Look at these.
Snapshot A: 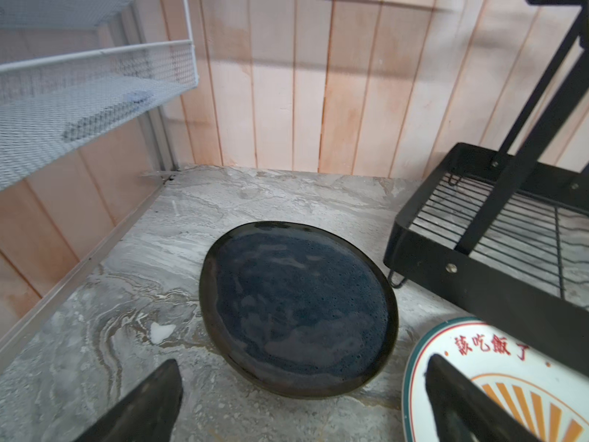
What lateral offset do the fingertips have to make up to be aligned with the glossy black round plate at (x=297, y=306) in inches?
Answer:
left 0.1
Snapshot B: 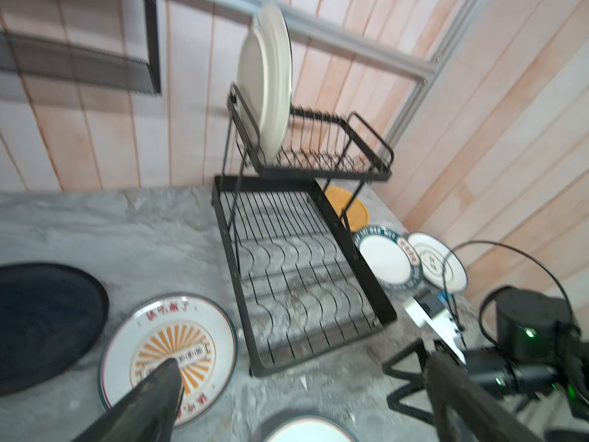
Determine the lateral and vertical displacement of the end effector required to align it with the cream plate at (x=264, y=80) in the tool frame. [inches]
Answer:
left 1.7, up 4.0
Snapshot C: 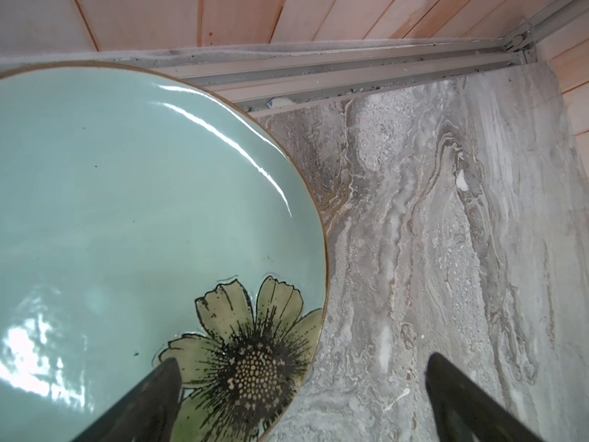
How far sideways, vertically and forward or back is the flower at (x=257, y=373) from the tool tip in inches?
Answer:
left 1.0, down 1.9, forward 1.3
